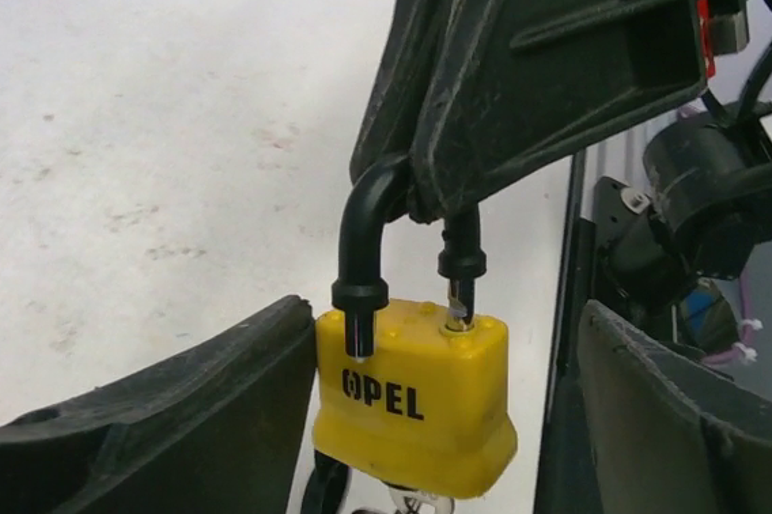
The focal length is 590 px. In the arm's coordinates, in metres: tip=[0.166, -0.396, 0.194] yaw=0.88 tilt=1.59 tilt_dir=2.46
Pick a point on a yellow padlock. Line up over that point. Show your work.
Yellow padlock: at (412, 424)
Where the gripper would land: (443, 309)
Error right in the image ≈ -0.008 m
Error up in the image ≈ -0.035 m
Image right, in the arm's axes = (cos(yaw), sin(yaw)) = (cos(0.88), sin(0.88)) = (0.637, 0.771)
Image up, in the arm's axes = (-sin(yaw), cos(yaw)) = (-0.771, 0.637)
Move = error right * image right + error up * image up = -0.008 * (0.637, 0.771) + (-0.035) * (-0.771, 0.637) = (0.022, -0.028) m
New position = tip + move = (0.166, -0.396) + (0.022, -0.028) = (0.188, -0.424) m
Distance to move = sqrt(0.022^2 + (-0.028)^2) = 0.036 m
Lined up already (within 0.02 m)? 0.036 >= 0.02, so no
